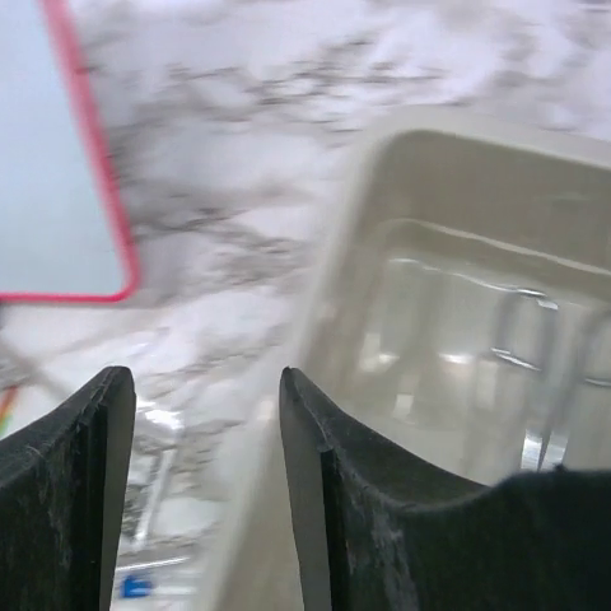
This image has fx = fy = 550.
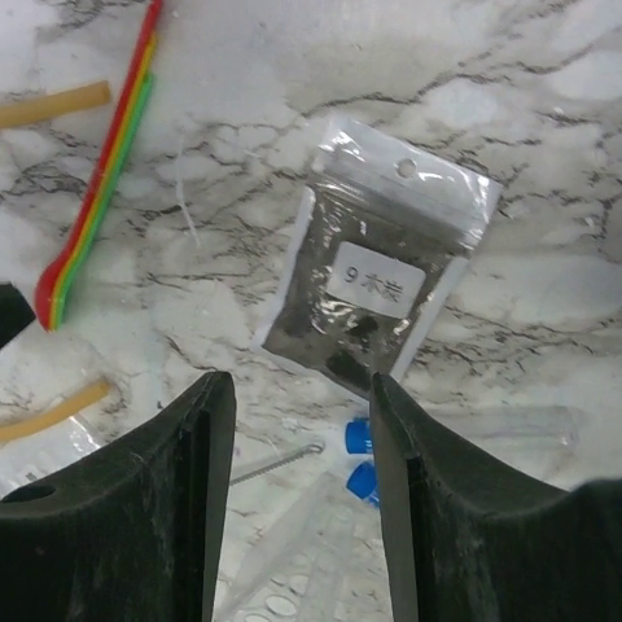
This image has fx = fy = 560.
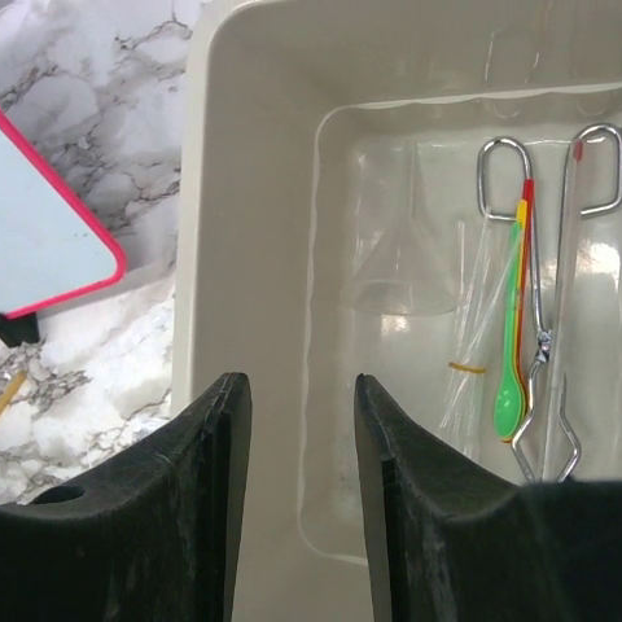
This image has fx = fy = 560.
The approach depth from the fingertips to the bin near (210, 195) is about 10.8 cm.
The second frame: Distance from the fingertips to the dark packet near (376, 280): 5.9 cm.
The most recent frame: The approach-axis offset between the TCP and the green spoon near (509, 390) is 8.6 cm.
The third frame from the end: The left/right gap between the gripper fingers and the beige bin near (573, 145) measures 14.0 cm right.
